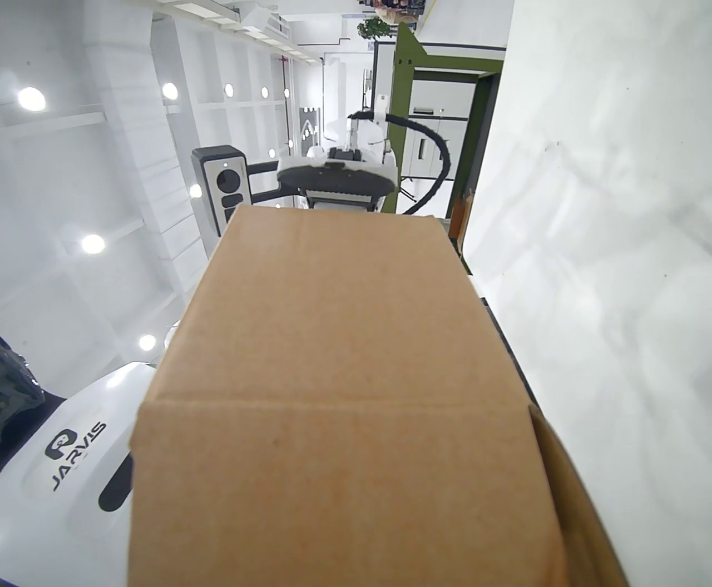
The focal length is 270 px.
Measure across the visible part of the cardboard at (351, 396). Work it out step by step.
True size ≈ 9.4 cm
Endpoints: (146, 396), (527, 396)
Apparent size = 527 − 146 = 381 px
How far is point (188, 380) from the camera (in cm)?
6.3
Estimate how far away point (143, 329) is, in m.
3.803
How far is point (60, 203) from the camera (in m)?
2.859
